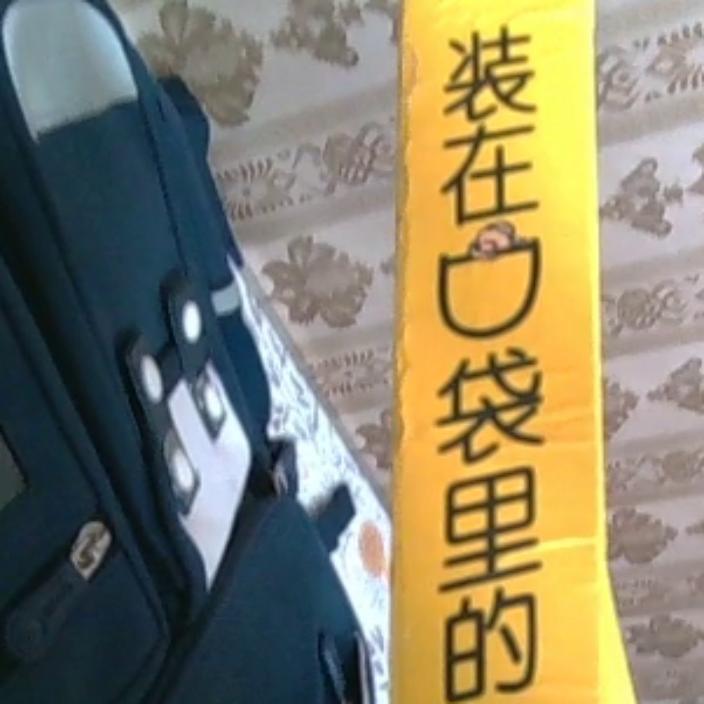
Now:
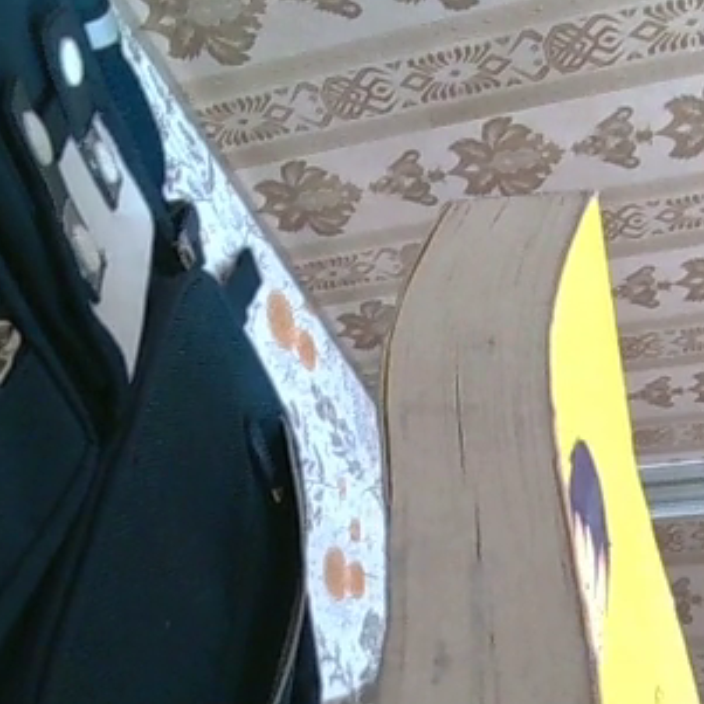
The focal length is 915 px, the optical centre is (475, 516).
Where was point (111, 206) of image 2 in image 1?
[212, 438]
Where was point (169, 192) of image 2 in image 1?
[274, 431]
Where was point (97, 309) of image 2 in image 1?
[185, 521]
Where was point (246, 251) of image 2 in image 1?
[343, 485]
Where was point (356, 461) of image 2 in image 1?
hidden
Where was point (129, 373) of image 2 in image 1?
[208, 579]
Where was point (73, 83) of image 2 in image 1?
[192, 337]
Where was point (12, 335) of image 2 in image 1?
[104, 536]
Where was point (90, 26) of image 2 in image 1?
[215, 295]
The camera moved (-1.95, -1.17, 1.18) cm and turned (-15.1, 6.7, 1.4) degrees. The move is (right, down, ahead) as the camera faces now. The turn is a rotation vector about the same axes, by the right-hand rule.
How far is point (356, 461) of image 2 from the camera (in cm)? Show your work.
In image 1: hidden, so can't triangulate
Depth by eye ≈ 71.8 cm
